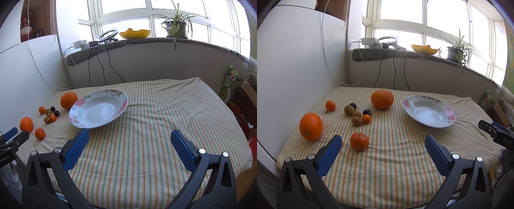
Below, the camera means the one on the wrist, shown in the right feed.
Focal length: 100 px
**I want to know how far the spot at pixel [333, 95] is from the mandarin at [359, 141]. Round it.**
31 cm

**Find the depth of the mandarin at [359, 141]. Round it.**
18 cm

**Find the distance between the large orange at [311, 126] and the camera. Round it.**
17 cm

**Estimate how far from the lens the spot at pixel [333, 95] is. Round it.**
40 cm

**I need the actual distance from the large orange at [311, 126] to the spot at pixel [328, 97], not the on-screen one. Round it.**
24 cm

**Determine whether the spot at pixel [328, 97] is positioned at a distance of less than 30 cm from the camera.**
No

